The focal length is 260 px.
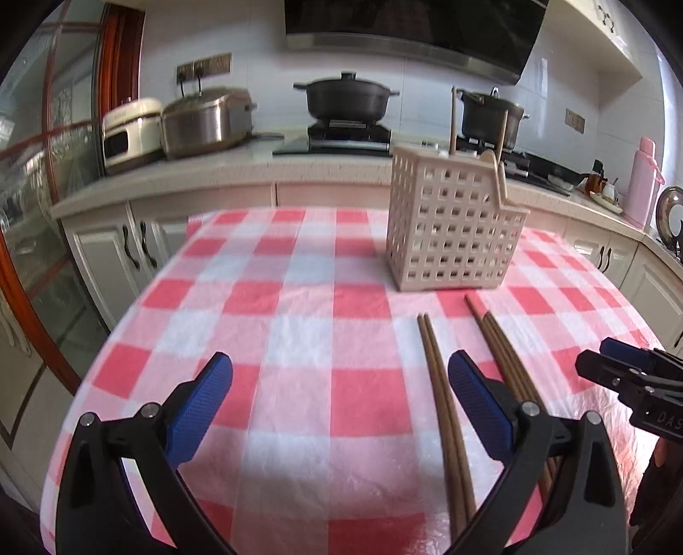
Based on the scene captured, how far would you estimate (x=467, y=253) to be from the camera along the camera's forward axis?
0.845ft

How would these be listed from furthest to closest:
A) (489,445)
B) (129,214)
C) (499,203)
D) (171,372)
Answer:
(129,214), (499,203), (171,372), (489,445)

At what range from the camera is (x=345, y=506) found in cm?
11.2

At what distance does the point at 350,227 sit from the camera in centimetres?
42.4

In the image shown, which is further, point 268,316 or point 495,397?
point 268,316

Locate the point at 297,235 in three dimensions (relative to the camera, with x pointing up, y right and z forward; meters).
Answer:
(0.070, -0.066, 0.394)

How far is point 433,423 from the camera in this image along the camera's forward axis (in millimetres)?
158

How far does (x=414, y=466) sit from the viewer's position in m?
0.133

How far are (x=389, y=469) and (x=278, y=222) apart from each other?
0.396 metres

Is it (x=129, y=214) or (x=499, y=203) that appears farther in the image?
(x=129, y=214)

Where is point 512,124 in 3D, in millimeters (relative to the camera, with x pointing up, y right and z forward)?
(466, 514, 559)

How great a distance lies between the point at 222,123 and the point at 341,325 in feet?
2.229

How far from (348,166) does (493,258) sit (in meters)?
0.291

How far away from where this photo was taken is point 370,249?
0.360 m

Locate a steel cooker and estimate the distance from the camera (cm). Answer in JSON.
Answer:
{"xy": [207, 119], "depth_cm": 54.8}

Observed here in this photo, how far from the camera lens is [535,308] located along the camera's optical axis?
26.3 centimetres

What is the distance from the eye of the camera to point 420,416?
0.164 m

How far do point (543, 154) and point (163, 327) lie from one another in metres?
1.520
